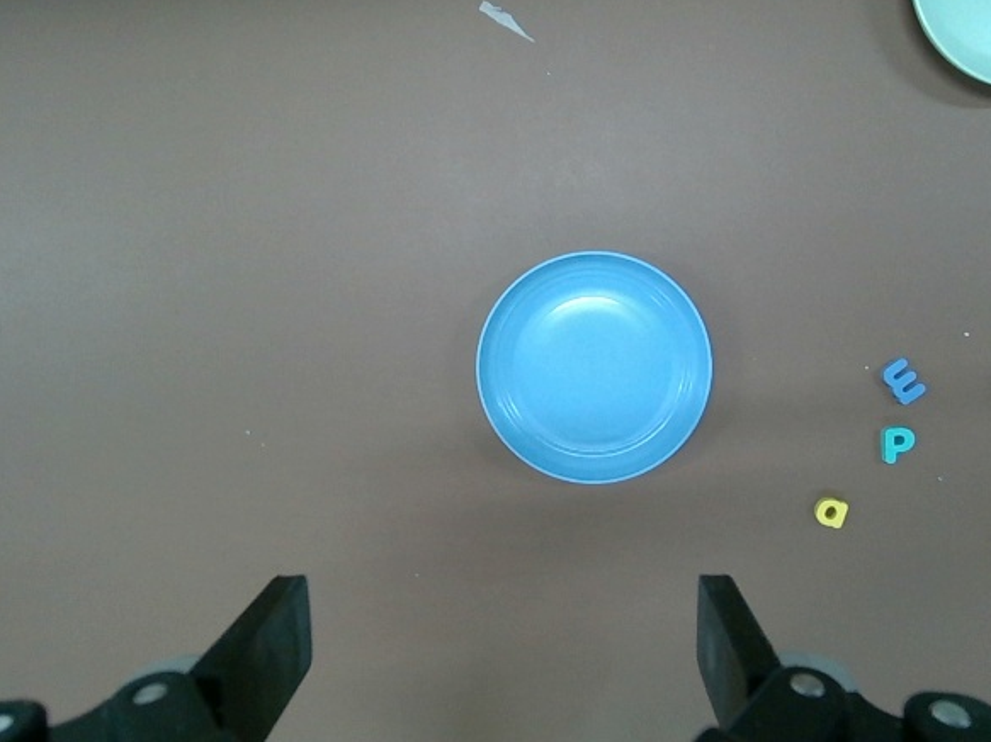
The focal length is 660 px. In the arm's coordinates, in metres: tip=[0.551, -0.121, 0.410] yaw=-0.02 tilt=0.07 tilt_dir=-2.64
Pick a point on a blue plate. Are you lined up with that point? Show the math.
Blue plate: at (595, 367)
Going straight down, the gripper lands at: (564, 355)
Offset right in the picture ≈ 0.027 m
Offset up in the picture ≈ -0.010 m
Picture right, in the arm's axes = (cos(yaw), sin(yaw)) = (cos(-0.02), sin(-0.02)) = (1.000, -0.020)
Picture up, in the arm's axes = (-sin(yaw), cos(yaw)) = (0.020, 1.000)
Move = offset right * picture right + offset up * picture up = 0.027 * (1.000, -0.020) + (-0.010) * (0.020, 1.000) = (0.027, -0.011) m
New position = tip + move = (0.551, -0.121) + (0.027, -0.011) = (0.578, -0.132) m
Length of the move = sqrt(0.027^2 + (-0.011)^2) = 0.029 m
Lined up (within 0.02 m)? 0.029 >= 0.02, so no
